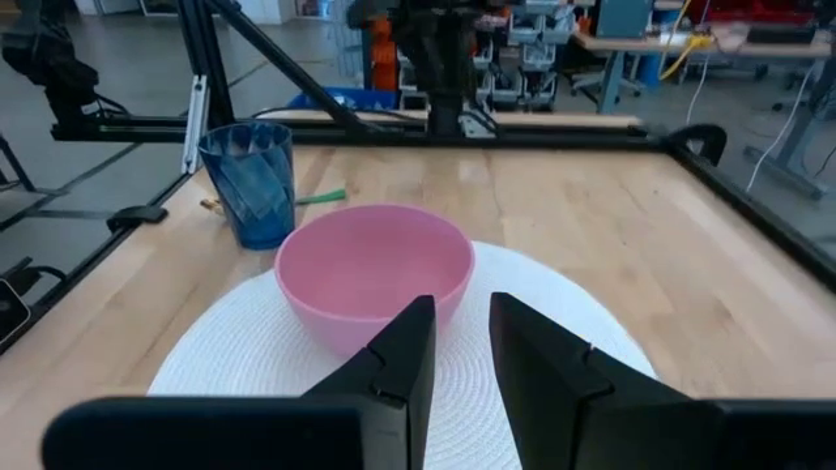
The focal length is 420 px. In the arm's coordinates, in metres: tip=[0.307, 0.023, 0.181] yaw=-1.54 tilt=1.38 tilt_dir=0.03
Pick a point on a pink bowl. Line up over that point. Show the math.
Pink bowl: at (375, 255)
Going straight down, the gripper lands: below the image
Gap right in the image: about -0.055 m
Gap up in the image: about 0.244 m
Image right, in the arm's axes = (cos(yaw), sin(yaw)) = (cos(-1.54), sin(-1.54)) = (0.031, -1.000)
Image up, in the arm's axes = (-sin(yaw), cos(yaw)) = (1.000, 0.031)
Move = gap right * image right + gap up * image up = -0.055 * (0.031, -1.000) + 0.244 * (1.000, 0.031) = (0.242, 0.063) m
New position = tip + move = (0.307, 0.023) + (0.242, 0.063) = (0.549, 0.086) m
Distance to move = sqrt(0.242^2 + 0.063^2) = 0.250 m
Lined up to begin with (within 0.02 m)? 0.250 >= 0.02, so no
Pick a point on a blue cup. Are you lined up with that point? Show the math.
Blue cup: at (248, 183)
Going straight down, the gripper lands: below the image
Gap right in the image: about -0.178 m
Gap up in the image: about 0.291 m
Image right, in the arm's axes = (cos(yaw), sin(yaw)) = (cos(-1.54), sin(-1.54)) = (0.031, -1.000)
Image up, in the arm's axes = (-sin(yaw), cos(yaw)) = (1.000, 0.031)
Move = gap right * image right + gap up * image up = -0.178 * (0.031, -1.000) + 0.291 * (1.000, 0.031) = (0.285, 0.187) m
New position = tip + move = (0.307, 0.023) + (0.285, 0.187) = (0.592, 0.210) m
Distance to move = sqrt(0.285^2 + 0.187^2) = 0.341 m
Lined up (within 0.02 m)? 0.341 >= 0.02, so no
